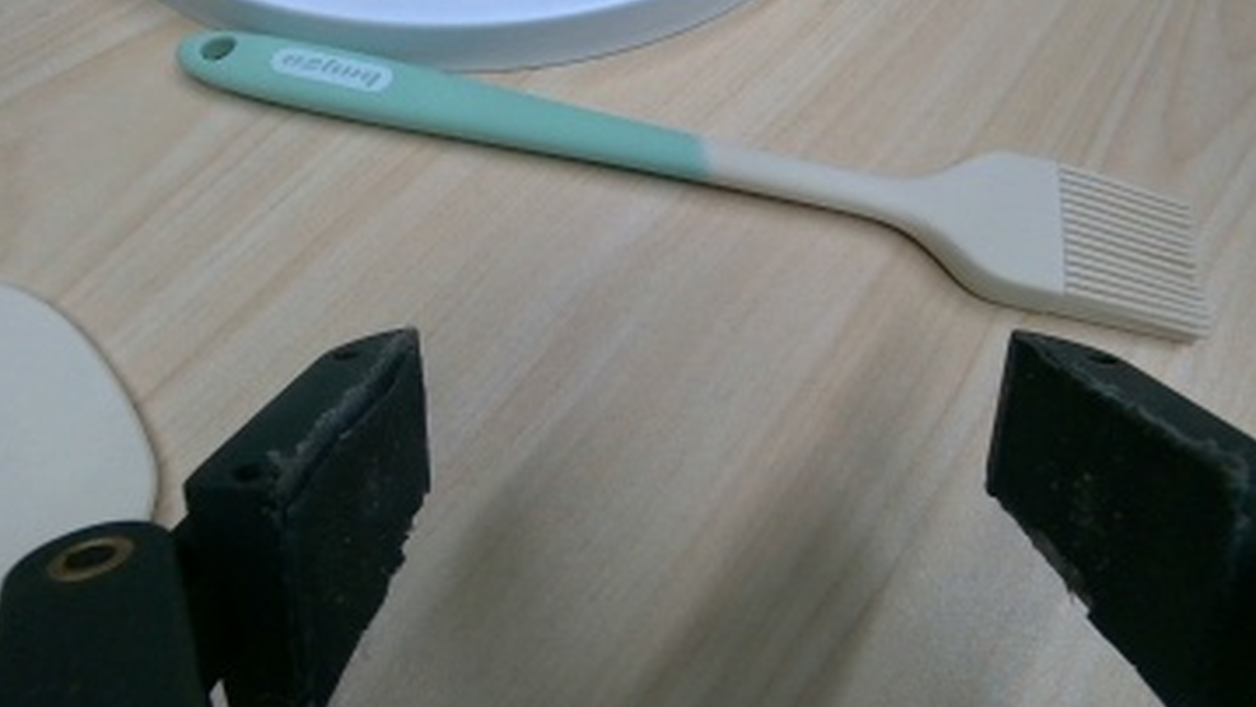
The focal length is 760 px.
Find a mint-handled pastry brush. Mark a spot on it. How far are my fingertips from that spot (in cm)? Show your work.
Where the fingertips would meet: pixel (708, 376), depth ≈ 11.4 cm
Mint-handled pastry brush: pixel (1061, 243), depth ≈ 14.0 cm
Forward = object depth - fingertip depth = 14.0 - 11.4 = 2.6 cm
Right of the fingertips ≈ 6.8 cm
Down from the fingertips ≈ -2.3 cm
Straight-line distance = sqrt(forward^2 + right^2 + down^2) = sqrt(2.6^2 + 6.8^2 + (-2.3)^2) = 7.6 cm
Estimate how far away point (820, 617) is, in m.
0.12
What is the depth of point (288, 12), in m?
0.15
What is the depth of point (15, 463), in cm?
11.9
